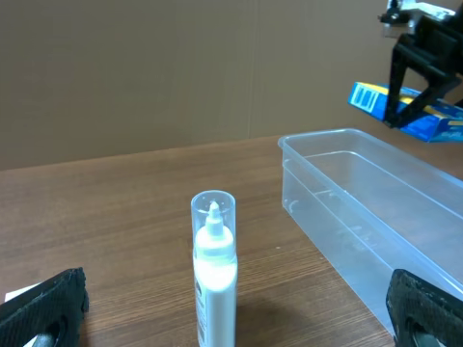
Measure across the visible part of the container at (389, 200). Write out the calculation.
Actual size ≈ 16.4 cm
Edge pixels: (374, 315), (445, 173)
Size in the image = √((445 - 374)² + (315 - 173)²) = 159 px
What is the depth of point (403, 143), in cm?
66.6
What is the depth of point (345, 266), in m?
0.325
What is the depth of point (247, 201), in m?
0.460
